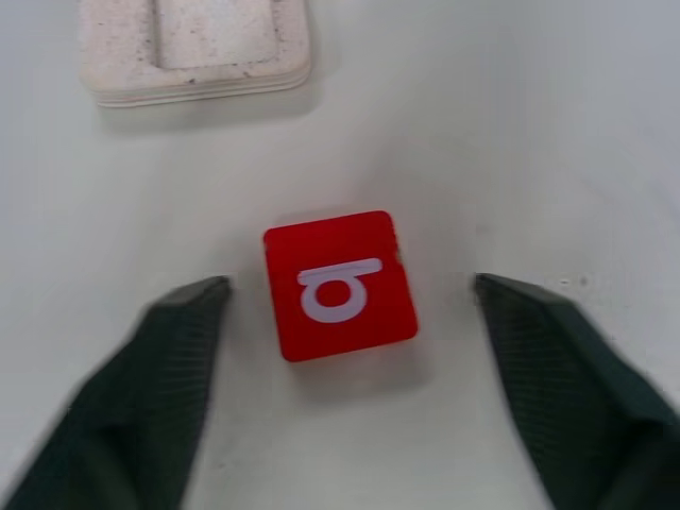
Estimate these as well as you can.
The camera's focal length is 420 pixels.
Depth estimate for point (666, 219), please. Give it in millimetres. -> About 114 millimetres.
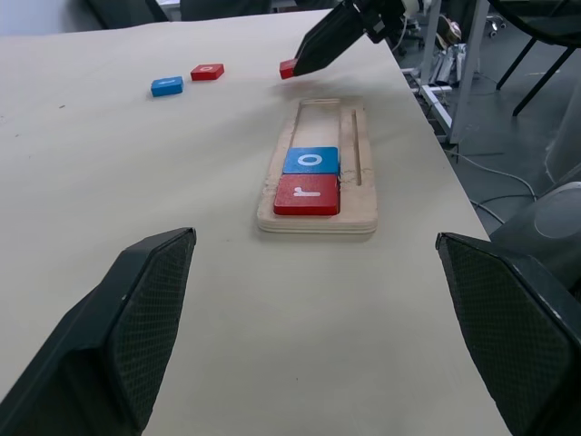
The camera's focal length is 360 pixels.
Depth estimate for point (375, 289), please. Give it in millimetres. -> About 145 millimetres.
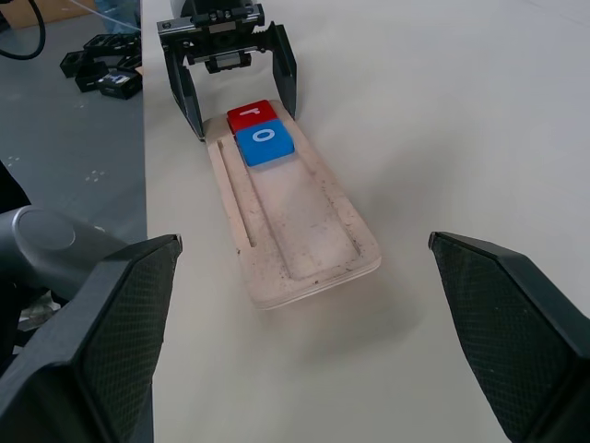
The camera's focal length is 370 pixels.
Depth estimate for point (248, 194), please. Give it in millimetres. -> About 211 millimetres.
